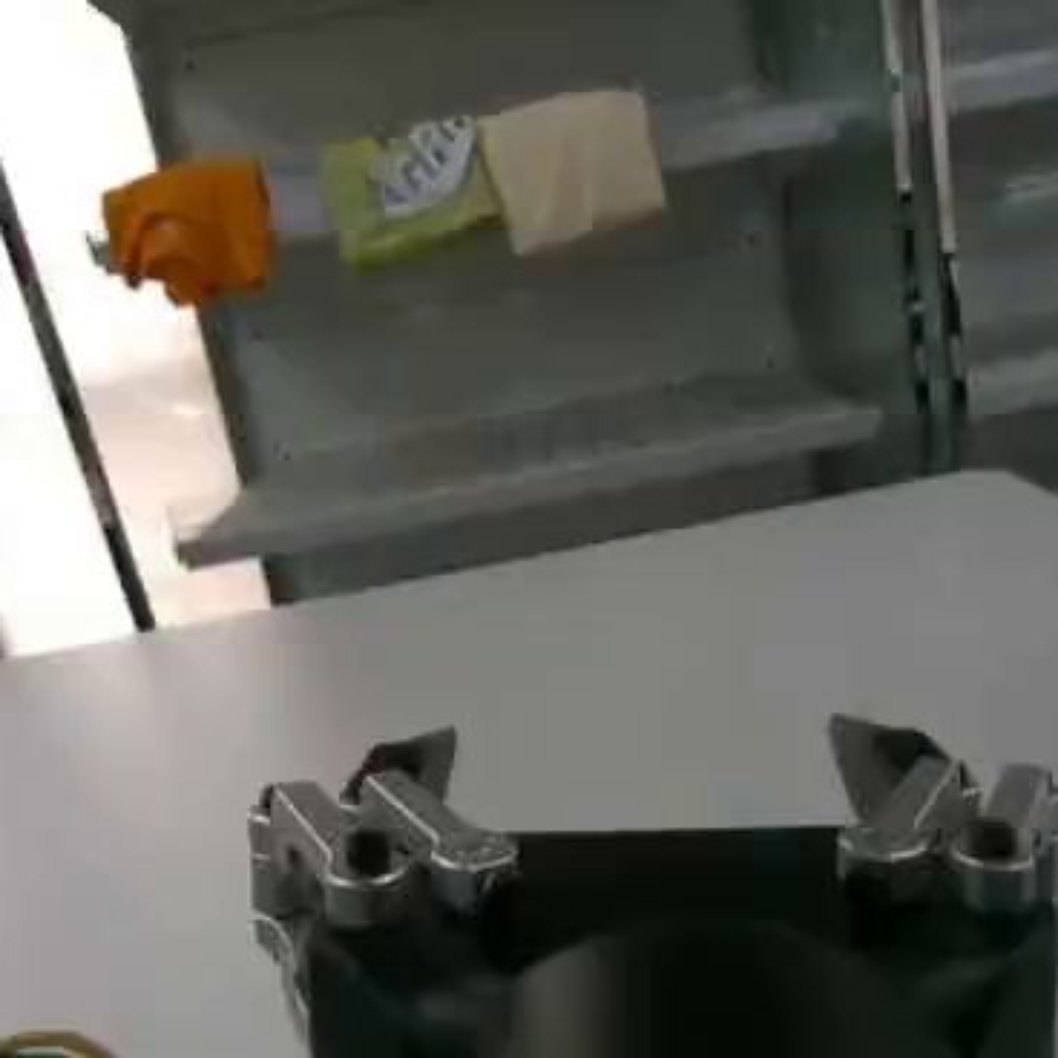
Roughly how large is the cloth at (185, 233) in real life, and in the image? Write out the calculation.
Actual size: about 18.9 cm
Opposite edges: (109, 247), (268, 220)
Size in the image = sqrt((268 - 109)^2 + (247 - 220)^2) = 161 px
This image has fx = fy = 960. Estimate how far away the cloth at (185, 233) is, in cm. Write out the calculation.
Depth = focal length * actual size / size in the image = 960 * 18.9 / 161 = 112.7 cm
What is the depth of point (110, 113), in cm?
156.4
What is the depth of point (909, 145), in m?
1.009
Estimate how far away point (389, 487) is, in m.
1.250
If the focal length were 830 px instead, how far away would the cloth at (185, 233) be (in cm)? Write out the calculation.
Depth = focal length * actual size / size in the image = 830 * 18.9 / 161 = 97.4 cm
